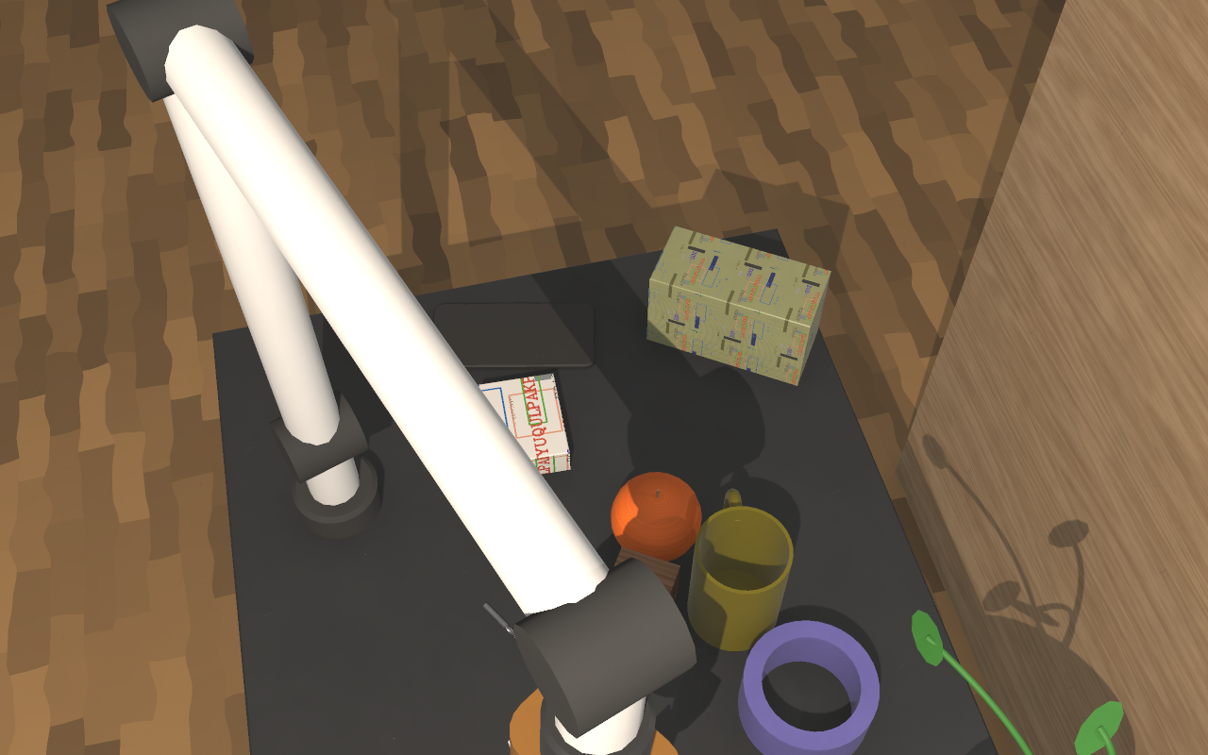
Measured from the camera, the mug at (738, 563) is 109.8 centimetres away.
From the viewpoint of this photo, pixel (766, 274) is 117.7 centimetres away.
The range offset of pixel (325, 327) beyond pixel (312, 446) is 23.0 centimetres.
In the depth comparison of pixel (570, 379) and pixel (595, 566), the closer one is pixel (595, 566).
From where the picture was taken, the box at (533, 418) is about 116.2 centimetres away.
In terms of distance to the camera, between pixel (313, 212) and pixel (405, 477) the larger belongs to pixel (405, 477).
